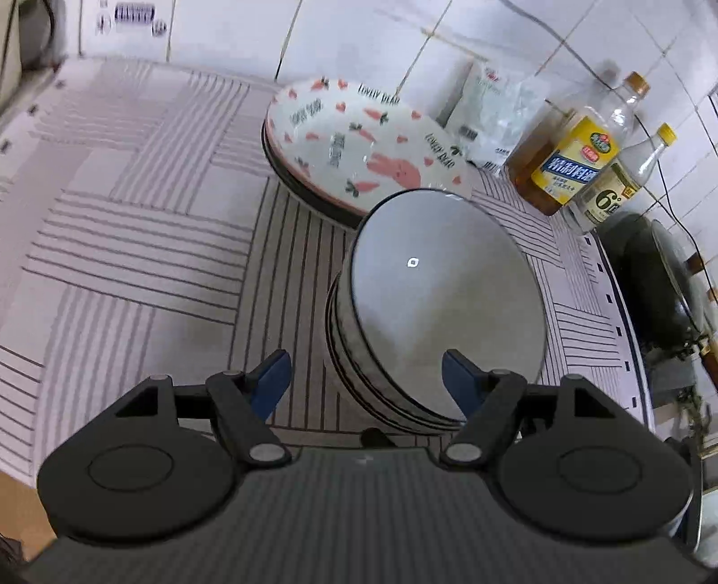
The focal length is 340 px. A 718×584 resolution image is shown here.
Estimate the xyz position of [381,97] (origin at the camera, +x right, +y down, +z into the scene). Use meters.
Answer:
(0.022, -0.196, 0.332)

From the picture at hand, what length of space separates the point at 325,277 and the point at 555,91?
1.321 feet

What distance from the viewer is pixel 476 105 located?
34.2 cm

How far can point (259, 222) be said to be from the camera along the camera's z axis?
24.1 centimetres

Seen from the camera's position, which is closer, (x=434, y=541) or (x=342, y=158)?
(x=434, y=541)

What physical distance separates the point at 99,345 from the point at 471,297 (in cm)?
21.6

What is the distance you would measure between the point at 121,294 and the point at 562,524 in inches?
9.08

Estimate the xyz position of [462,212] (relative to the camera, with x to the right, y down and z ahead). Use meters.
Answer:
(0.053, -0.034, 0.170)

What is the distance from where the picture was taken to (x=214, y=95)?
0.298 m

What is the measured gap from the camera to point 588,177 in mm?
374

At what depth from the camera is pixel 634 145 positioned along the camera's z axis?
353mm

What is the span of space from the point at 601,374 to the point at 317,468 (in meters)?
0.395

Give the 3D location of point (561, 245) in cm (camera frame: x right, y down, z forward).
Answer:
(28.6, -4.5, 41.7)

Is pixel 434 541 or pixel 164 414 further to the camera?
pixel 164 414

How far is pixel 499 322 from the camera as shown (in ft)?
0.543

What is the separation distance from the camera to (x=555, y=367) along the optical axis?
28.2 cm

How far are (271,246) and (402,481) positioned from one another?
20.4 cm

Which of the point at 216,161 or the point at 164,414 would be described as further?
the point at 216,161

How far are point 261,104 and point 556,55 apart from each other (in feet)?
1.212

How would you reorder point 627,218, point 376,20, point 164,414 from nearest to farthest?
point 164,414
point 376,20
point 627,218

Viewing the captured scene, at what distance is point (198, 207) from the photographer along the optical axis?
227 millimetres

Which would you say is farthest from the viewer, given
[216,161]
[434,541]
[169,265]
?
[216,161]

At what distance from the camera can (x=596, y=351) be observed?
1.070 feet
